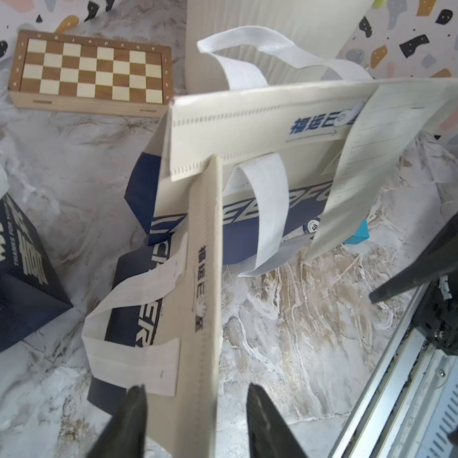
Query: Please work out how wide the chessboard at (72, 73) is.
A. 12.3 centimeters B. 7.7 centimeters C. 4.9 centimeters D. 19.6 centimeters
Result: A.
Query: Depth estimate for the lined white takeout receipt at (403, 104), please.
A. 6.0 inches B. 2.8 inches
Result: A.
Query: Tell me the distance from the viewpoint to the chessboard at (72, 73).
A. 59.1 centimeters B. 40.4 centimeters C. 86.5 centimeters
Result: B.
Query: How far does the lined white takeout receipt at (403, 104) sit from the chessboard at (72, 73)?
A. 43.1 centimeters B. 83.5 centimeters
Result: A.
